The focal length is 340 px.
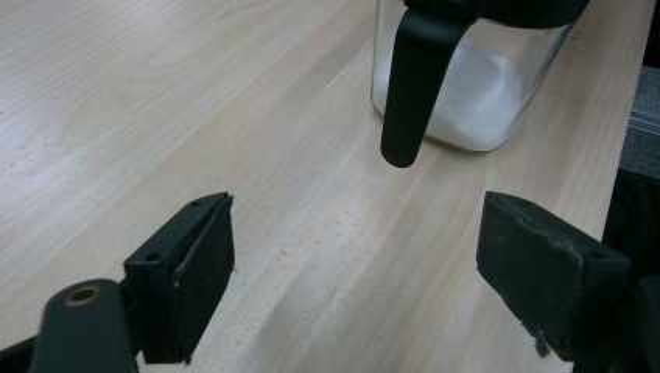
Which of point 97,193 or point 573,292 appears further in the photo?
point 97,193

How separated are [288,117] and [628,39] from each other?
0.228 meters

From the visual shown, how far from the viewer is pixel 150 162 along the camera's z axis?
172 millimetres

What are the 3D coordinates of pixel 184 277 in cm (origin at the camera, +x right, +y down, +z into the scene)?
(-2.9, 1.8, 6.8)

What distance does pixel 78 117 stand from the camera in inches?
7.57

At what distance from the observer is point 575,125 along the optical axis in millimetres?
178

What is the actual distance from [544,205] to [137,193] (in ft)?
0.620

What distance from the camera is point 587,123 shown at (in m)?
0.178

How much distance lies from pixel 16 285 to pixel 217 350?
91mm

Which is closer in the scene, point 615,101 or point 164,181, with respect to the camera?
point 164,181

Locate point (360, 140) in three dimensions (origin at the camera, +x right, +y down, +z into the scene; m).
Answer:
(0.016, -0.024, 0.176)

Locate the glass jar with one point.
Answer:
[475, 94]

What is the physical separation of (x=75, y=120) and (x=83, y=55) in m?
0.067

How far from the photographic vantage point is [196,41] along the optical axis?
231mm

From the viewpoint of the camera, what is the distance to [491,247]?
89mm

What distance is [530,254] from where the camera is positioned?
7.5 cm

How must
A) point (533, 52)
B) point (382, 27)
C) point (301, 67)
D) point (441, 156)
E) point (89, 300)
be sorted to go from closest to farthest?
point (89, 300), point (533, 52), point (382, 27), point (441, 156), point (301, 67)

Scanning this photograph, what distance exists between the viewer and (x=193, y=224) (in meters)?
0.078
